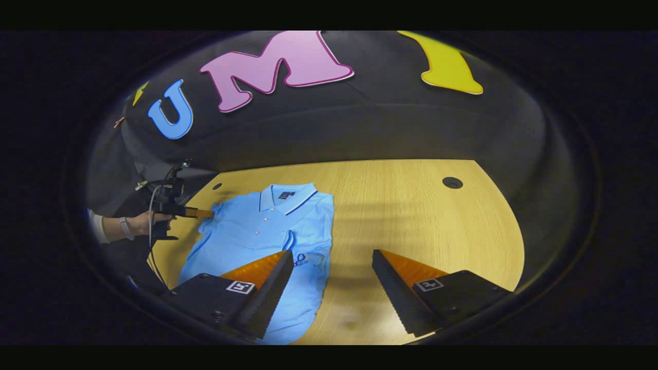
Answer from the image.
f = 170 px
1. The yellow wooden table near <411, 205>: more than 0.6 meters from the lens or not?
Nope.
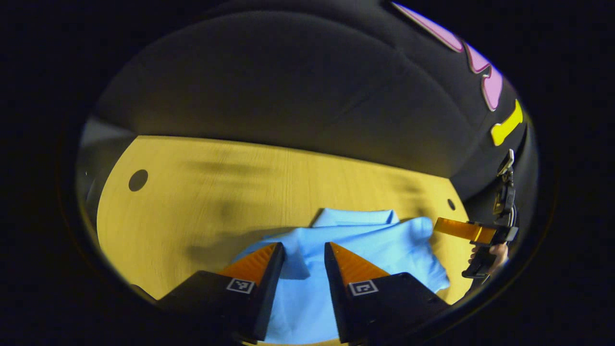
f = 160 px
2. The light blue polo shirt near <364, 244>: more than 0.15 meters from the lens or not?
Yep.
